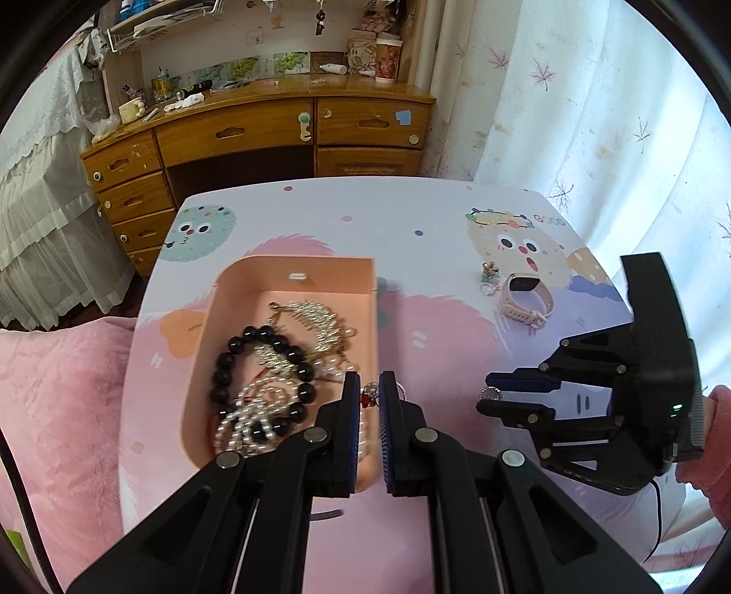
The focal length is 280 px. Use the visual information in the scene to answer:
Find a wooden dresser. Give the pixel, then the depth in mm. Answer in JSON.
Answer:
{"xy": [256, 133], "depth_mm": 645}

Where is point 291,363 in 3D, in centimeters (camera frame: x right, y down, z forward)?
(-5.4, 4.0, 20.2)

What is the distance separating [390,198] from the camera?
1.232 feet

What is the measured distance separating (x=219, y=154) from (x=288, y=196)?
21.35 inches

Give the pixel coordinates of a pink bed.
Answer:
(55, 389)

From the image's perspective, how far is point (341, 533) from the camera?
0.495 ft

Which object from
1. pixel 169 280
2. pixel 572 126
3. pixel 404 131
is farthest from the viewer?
pixel 404 131

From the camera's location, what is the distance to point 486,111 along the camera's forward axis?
0.452m

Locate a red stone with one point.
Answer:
(368,399)

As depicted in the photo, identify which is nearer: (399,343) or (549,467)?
(549,467)

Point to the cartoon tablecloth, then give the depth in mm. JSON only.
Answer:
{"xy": [411, 220], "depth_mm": 350}

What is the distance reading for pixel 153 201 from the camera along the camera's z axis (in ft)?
2.350

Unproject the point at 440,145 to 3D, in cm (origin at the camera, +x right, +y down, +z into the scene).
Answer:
(22.3, -47.8, 69.7)

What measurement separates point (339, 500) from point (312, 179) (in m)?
0.407

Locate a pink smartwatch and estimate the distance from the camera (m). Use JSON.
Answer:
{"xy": [526, 297], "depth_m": 0.289}

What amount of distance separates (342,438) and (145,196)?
3.445 ft

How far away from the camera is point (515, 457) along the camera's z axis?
0.064 m

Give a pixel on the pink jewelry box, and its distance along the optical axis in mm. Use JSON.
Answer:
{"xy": [293, 274], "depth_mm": 243}

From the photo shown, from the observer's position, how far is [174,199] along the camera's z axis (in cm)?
74.7

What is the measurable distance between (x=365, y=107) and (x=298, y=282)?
2.189 ft

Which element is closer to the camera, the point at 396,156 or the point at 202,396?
the point at 202,396

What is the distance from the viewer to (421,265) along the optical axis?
303mm

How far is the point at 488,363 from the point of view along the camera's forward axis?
0.238m
